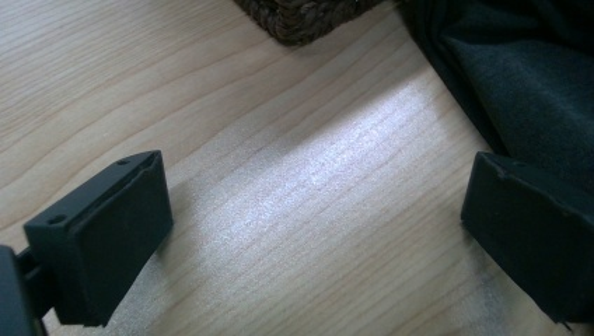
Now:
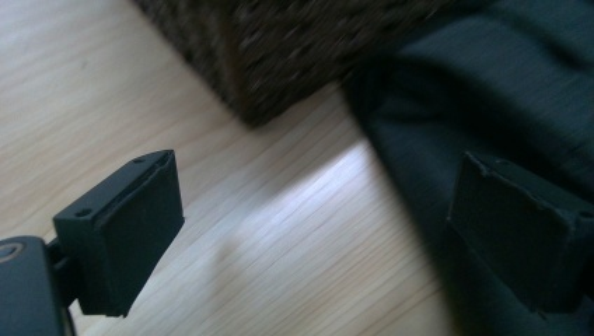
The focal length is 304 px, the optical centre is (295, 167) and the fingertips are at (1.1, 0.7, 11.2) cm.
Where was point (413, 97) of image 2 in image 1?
[503, 6]
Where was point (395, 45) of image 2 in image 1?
out of view
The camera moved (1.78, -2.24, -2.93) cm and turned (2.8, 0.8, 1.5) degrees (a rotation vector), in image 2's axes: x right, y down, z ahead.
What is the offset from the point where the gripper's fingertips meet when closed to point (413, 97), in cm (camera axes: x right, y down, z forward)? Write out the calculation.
Match in image 1: (503, 6)
Lens distortion: small
Without the rotation = (503, 6) rotated by (-2.8, -0.8, -1.5) degrees = (488, 21)
Disparity in y = 21 − 97 = -76 px
Pixels from centre = 21 − 167 = -146 px
Depth = (focal length × move down − pixels from centre × move ahead) / disparity = (304 × (-2.24) − (-146) × (-2.93)) / (-76) = (-680.96 − 427.78) / (-76) = -1108.74 / (-76) = 14.6 cm
Right of the camera = (x − centre x) × depth / focal length = (413 − 295) × 14.6 / 304 = 5.7 cm
Down from the camera = (y − centre y) × depth / focal length = (97 − 167) × 14.6 / 304 = -3.4 cm
Offset = (right, down, depth) − fingertips = (5.7, -3.4, 14.6) − (1.1, 0.7, 11.2) = (4.6, -4.1, 3.4) cm
Would the fingertips close on that exact spot? no
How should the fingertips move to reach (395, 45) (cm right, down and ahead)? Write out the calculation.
Match in image 1: out of view, so can't triangulate
Depth ≈ 14.4 cm
Right of the camera = (x − centre x) × depth / focal length = (395 − 295) × 14.4 / 304 = 4.7 cm
Down from the camera = (y − centre y) × depth / focal length = (45 − 167) × 14.4 / 304 = -5.8 cm
Offset = (right, down, depth) − fingertips = (4.7, -5.8, 14.4) − (1.1, 0.7, 11.2) = (3.6, -6.5, 3.2) cm
Would the fingertips close on that exact spot? no
